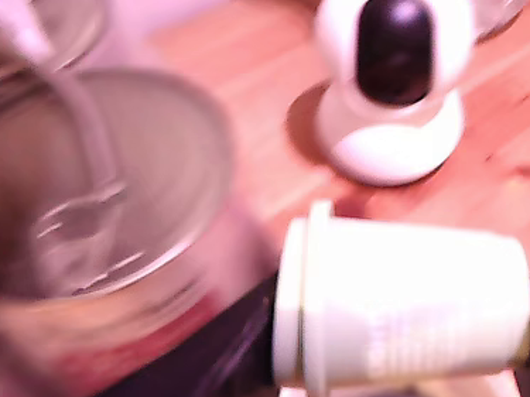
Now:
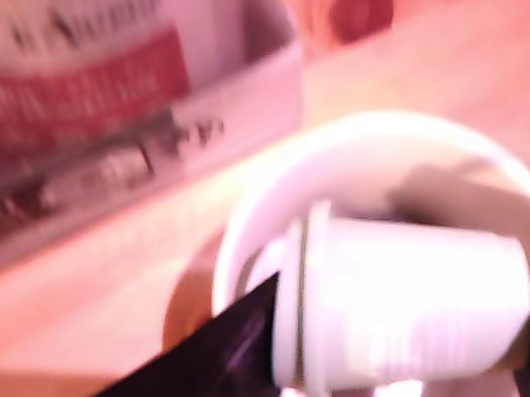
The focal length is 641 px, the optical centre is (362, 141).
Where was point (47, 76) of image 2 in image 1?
[134, 342]
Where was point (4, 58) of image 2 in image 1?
[113, 335]
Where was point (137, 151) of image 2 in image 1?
hidden
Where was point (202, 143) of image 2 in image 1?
hidden
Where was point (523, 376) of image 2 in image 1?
on the gripper
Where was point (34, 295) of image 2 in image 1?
out of view
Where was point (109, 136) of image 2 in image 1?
hidden
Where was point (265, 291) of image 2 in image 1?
on the gripper
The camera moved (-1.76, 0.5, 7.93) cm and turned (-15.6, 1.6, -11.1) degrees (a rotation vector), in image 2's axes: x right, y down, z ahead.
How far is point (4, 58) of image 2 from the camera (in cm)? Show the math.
Match in image 1: (113, 335)
Lens distortion: small
With the camera's turn undone = (113, 335) rotated by (15.6, -1.6, 11.1) degrees = (85, 106)
Parallax in x = 85 − 4 = 81 px
Pixels from centre = 85 − 362 = -277 px
Depth = (focal length × move right − pixels from centre × move ahead) / parallax = (641 × (-1.76) − (-277) × 7.93) / 81 = (-1128.16 − (-2196.61)) / 81 = 1068.45 / 81 = 13.2 cm
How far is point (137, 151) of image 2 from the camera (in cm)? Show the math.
Match in image 1: hidden, so can't triangulate
Estimated depth ≈ 18.1 cm
